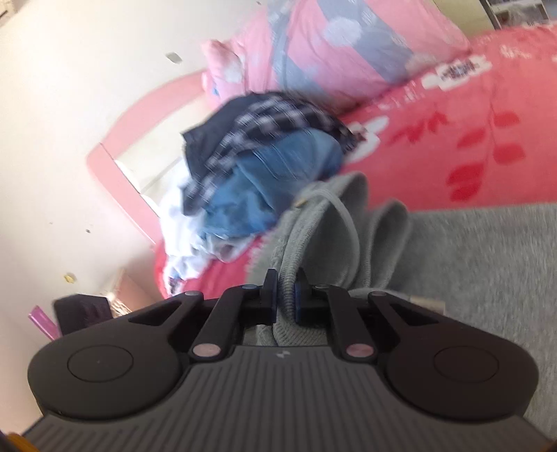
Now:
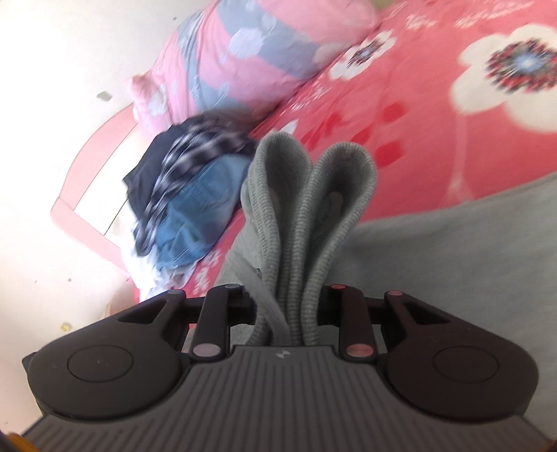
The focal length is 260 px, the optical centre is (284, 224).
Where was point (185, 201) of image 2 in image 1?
[259, 163]
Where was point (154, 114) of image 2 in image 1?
[228, 80]
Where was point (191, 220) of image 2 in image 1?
[263, 185]
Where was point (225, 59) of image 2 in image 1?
[318, 42]
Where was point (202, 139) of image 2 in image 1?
[287, 107]
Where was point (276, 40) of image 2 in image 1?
[374, 37]
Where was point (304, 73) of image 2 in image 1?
[394, 77]
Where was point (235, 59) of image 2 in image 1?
[327, 45]
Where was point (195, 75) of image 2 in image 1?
[282, 52]
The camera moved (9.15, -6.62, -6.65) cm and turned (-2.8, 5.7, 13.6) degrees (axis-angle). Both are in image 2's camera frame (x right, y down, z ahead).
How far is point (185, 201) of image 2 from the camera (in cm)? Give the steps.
Match in image 1: (259, 163)
Lens distortion: too large to triangulate
Depth: about 52.6 cm
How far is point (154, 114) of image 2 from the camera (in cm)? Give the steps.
Match in image 1: (228, 80)
Lens distortion: too large to triangulate
Depth: about 81.0 cm
